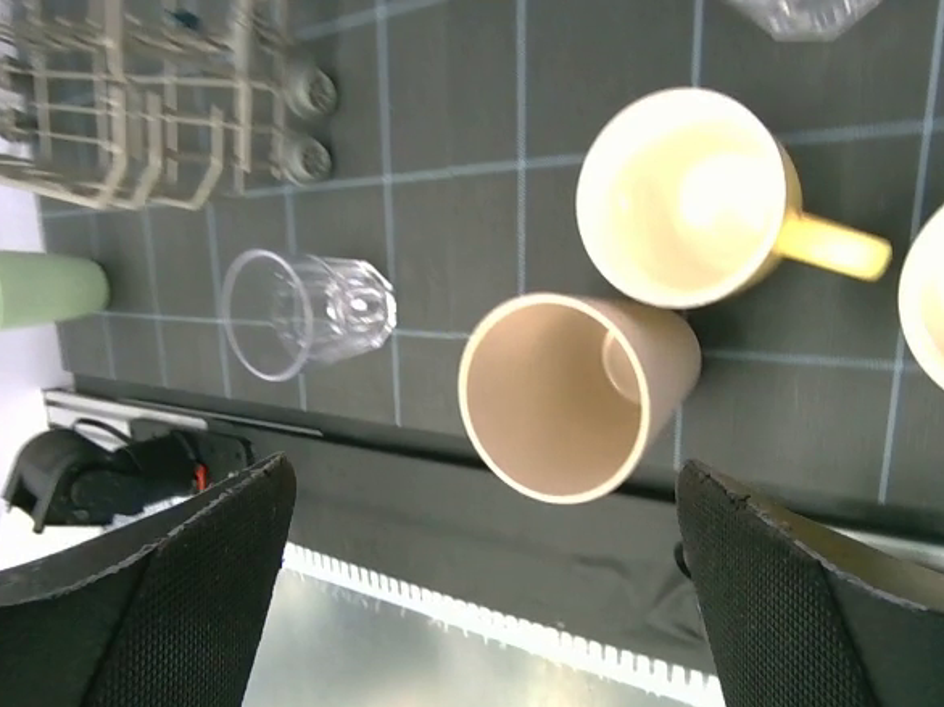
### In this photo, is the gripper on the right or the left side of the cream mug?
Left.

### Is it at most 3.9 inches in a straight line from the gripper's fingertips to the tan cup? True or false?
False.

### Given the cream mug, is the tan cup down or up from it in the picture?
Down.

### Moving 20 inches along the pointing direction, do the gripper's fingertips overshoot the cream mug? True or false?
True.

